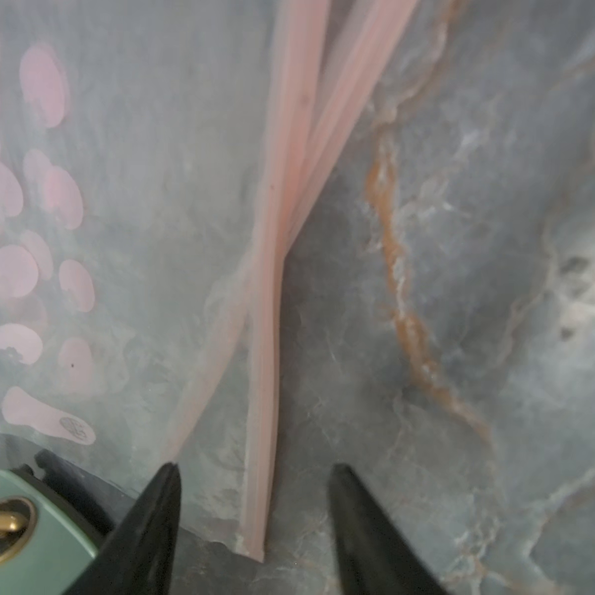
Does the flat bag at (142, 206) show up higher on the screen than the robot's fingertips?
yes
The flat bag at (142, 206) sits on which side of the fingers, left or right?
left
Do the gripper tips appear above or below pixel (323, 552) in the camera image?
above
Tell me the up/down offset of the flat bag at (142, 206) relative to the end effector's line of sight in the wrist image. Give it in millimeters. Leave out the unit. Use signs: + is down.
-62
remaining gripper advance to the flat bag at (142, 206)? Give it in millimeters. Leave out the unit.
61
